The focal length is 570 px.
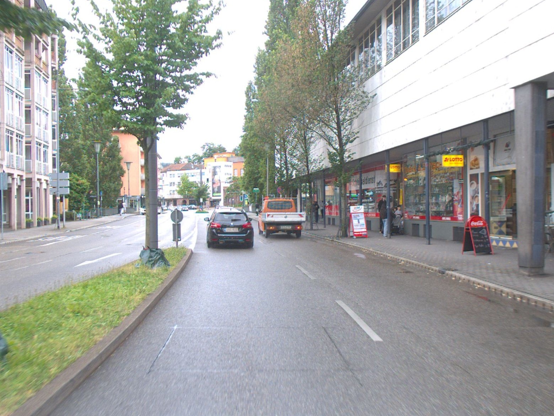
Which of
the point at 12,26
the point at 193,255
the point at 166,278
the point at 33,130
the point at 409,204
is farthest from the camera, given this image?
the point at 33,130

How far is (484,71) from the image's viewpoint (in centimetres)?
1676

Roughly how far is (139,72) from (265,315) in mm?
6685

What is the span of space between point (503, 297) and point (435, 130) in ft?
35.6

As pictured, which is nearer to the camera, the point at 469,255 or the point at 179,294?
the point at 179,294

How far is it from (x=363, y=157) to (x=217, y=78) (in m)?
17.2

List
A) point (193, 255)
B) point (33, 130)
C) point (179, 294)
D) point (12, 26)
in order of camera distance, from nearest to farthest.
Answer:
point (12, 26) < point (179, 294) < point (193, 255) < point (33, 130)

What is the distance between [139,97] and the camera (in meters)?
13.4

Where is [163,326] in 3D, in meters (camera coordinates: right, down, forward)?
(-1.47, 1.47, 7.46)

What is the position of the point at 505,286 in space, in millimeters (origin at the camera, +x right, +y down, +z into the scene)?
(4346, 1413, 10945)

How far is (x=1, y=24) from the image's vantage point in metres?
5.13

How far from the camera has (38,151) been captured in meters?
47.5

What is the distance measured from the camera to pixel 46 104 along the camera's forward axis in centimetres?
4990

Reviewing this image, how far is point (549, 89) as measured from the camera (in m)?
11.9

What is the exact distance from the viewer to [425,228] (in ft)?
84.4

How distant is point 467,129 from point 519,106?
7064mm

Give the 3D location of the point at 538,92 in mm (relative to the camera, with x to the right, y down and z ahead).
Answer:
(5431, -2286, 11946)

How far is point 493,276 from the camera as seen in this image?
12256mm

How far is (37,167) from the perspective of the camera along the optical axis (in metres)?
46.9

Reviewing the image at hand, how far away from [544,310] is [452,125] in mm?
10880

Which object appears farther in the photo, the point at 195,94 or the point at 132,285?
the point at 195,94

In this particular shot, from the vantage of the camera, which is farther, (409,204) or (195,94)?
(409,204)

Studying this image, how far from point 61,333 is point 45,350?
3.53 ft
